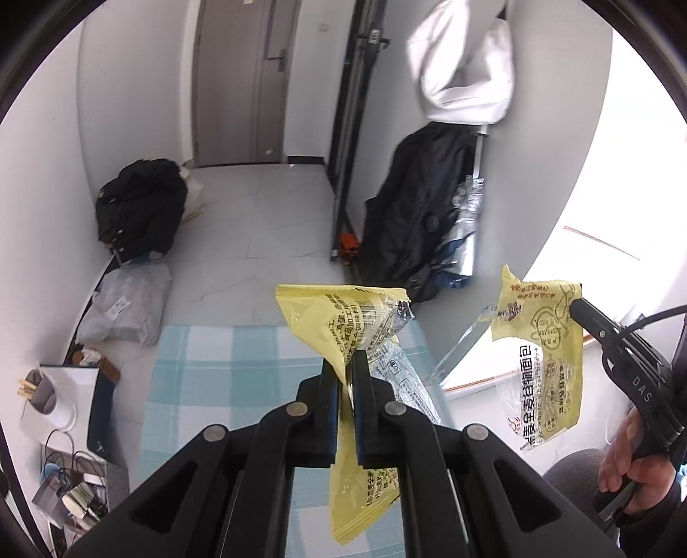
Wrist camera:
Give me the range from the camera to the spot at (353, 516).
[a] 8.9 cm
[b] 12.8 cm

[a]

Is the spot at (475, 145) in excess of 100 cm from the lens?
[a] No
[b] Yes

[a]

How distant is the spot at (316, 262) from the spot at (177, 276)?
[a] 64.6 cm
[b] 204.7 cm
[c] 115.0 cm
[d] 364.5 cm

[a]

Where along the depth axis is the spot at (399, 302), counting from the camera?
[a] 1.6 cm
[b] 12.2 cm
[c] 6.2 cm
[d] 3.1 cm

[b]

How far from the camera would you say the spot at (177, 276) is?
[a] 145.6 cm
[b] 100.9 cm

[b]

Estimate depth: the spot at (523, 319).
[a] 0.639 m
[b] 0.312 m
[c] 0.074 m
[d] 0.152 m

[d]

